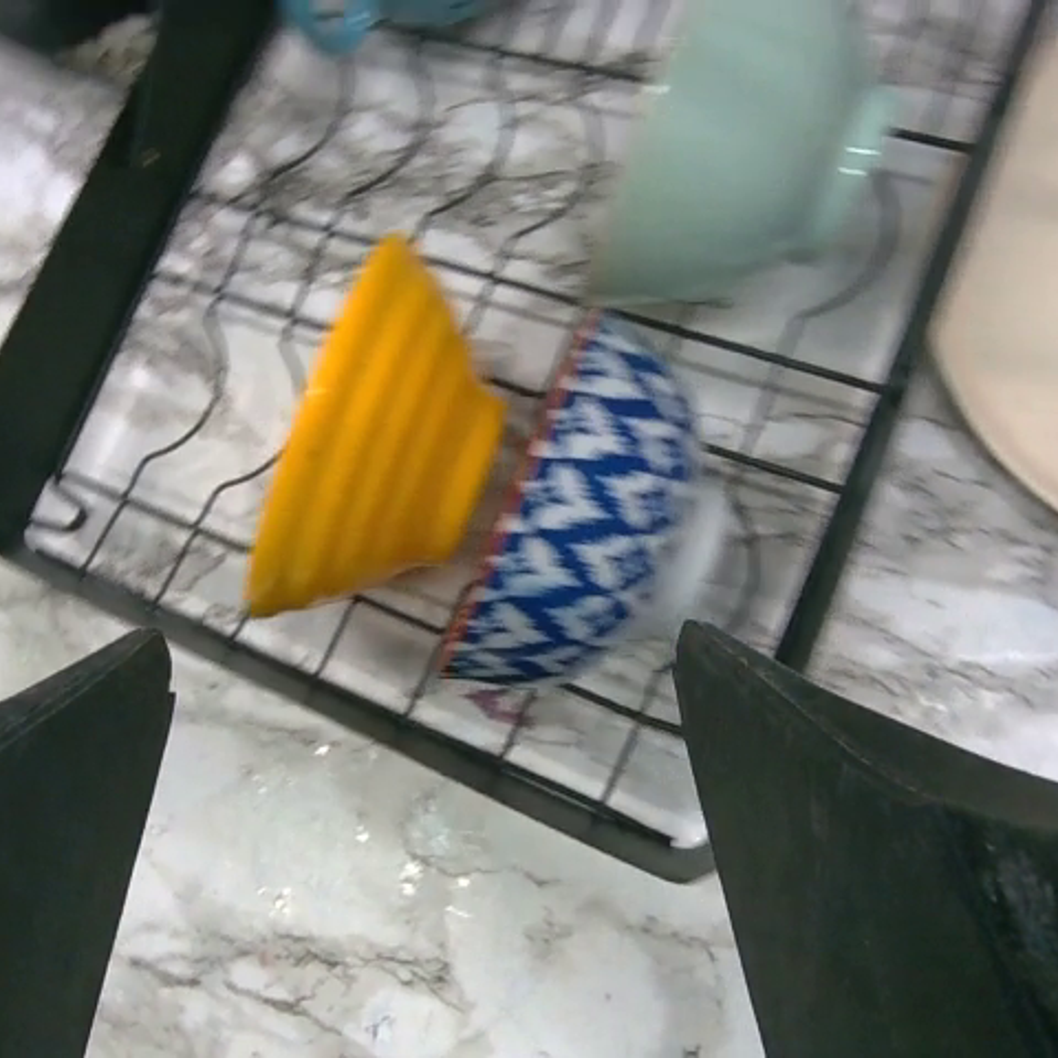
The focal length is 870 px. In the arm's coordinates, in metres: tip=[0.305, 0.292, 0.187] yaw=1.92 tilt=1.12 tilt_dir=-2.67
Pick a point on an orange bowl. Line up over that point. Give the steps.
Orange bowl: at (371, 433)
Spot straight below the gripper: (507, 678)
Error right in the image ≈ -0.029 m
Error up in the image ≈ 0.062 m
Image right, in the arm's axes = (cos(yaw), sin(yaw)) = (cos(1.92), sin(1.92)) = (-0.342, 0.940)
Image up, in the arm's axes = (-sin(yaw), cos(yaw)) = (-0.940, -0.342)
Move = error right × image right + error up × image up = -0.029 × (-0.342, 0.940) + 0.062 × (-0.940, -0.342) = (-0.048, -0.048) m
New position = tip + move = (0.305, 0.292) + (-0.048, -0.048) = (0.257, 0.244) m
Distance to move = √((-0.048)² + (-0.048)²) = 0.068 m
Already lined up (within 0.02 m)? 0.068 ≥ 0.02, so no
